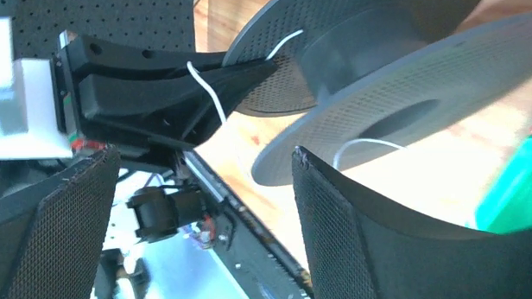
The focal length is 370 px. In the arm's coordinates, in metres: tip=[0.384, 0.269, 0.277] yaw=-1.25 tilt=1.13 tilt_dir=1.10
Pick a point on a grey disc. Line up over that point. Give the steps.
Grey disc: at (434, 86)
Going straight down, the gripper lands at: (323, 128)
Gap right in the image ≈ 0.030 m
Gap up in the image ≈ 0.021 m
Image right, in the arm's axes = (cos(yaw), sin(yaw)) = (cos(-1.25), sin(-1.25)) = (0.315, -0.949)
Image up, in the arm's axes = (-sin(yaw), cos(yaw)) = (0.949, 0.315)
Move = gap right × image right + gap up × image up = 0.030 × (0.315, -0.949) + 0.021 × (0.949, 0.315) = (0.029, -0.022) m
New position = tip + move = (0.384, 0.269) + (0.029, -0.022) = (0.413, 0.247) m
Distance to move = √(0.029² + (-0.022)²) = 0.036 m
Lined up before the move (within 0.02 m)? 0.036 ≥ 0.02, so no
